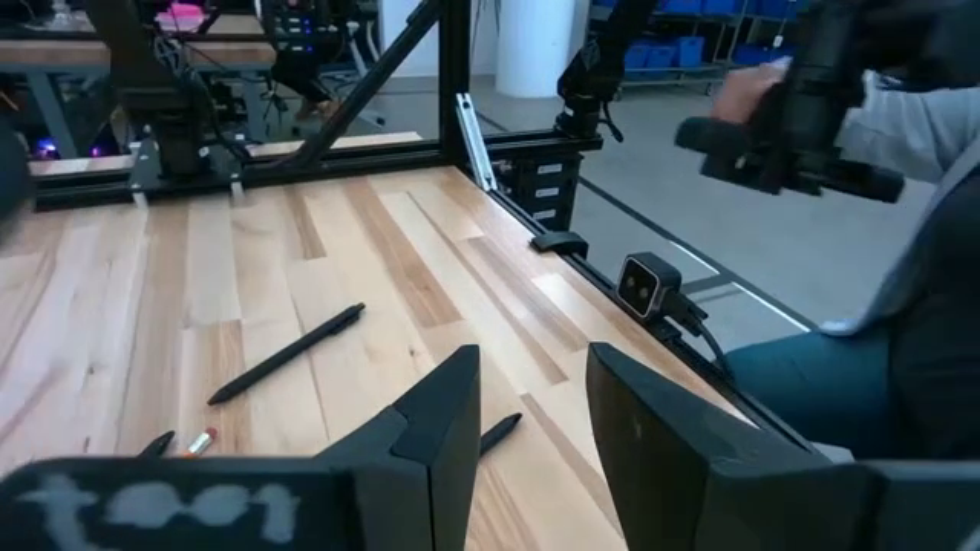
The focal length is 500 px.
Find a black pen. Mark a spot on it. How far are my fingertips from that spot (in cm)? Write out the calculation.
Where the fingertips would meet: pixel (539, 367), depth ~ 11.0 cm
Black pen: pixel (345, 319), depth ~ 42.3 cm
Ahead = object depth - fingertip depth = 42.3 - 11.0 = 31.3 cm
Right of the fingertips ~ -13.6 cm
Down from the fingertips ~ 1.4 cm
Straight-line distance = sqrt(ahead**2 + right**2 + down**2) = sqrt(31.3**2 + (-13.6)**2 + 1.4**2) = 34.2 cm
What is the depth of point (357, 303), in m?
0.44
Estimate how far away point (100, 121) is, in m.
1.99
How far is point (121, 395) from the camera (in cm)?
34.4
